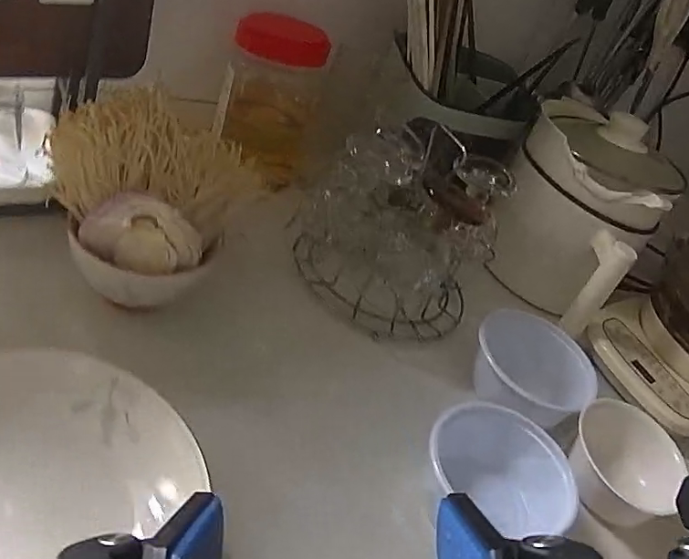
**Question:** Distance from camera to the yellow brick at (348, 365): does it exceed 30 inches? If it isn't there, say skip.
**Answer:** skip

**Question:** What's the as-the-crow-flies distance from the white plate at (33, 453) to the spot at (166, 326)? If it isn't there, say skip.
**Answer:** 6.4 inches

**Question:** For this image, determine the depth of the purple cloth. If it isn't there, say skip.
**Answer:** skip

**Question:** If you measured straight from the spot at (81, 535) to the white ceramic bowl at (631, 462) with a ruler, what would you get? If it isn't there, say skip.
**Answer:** 17.9 inches

